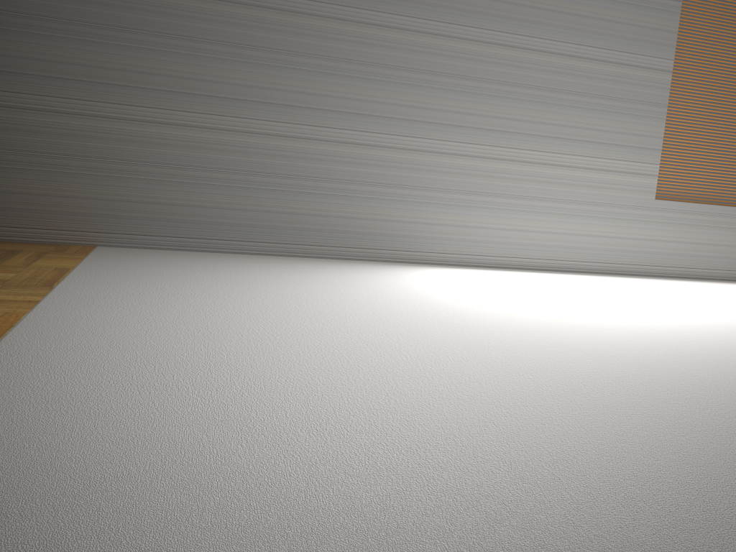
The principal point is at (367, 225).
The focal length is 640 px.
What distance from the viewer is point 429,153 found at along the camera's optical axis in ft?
15.9

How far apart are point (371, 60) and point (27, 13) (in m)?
2.27

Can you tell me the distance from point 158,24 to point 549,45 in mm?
2921

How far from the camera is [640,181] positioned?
5.34m

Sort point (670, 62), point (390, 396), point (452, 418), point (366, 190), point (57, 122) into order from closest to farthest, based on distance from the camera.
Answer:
point (452, 418) → point (390, 396) → point (57, 122) → point (366, 190) → point (670, 62)

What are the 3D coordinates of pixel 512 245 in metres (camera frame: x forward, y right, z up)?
(5.10, 1.16, -0.16)

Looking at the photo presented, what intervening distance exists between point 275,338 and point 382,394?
2.19 ft

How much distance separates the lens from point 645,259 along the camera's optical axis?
5.45 metres

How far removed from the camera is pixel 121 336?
2.36 meters

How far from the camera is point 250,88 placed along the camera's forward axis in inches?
175

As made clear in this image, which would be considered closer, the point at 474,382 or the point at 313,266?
the point at 474,382

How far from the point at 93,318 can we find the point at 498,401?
1615 mm

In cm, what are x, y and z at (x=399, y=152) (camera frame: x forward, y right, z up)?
(477, 24, 55)

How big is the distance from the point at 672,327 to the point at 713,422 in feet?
4.98

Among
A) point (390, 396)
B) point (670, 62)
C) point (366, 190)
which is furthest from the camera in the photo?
point (670, 62)

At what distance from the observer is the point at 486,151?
4951 mm

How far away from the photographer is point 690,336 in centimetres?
327

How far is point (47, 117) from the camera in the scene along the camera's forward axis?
4129 millimetres

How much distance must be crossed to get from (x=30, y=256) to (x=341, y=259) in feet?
6.75

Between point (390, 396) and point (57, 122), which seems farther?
point (57, 122)

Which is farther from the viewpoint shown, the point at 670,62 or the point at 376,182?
the point at 670,62

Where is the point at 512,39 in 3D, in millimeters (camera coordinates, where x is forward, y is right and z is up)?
(4902, 1117, 1429)

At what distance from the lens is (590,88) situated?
5.12 meters
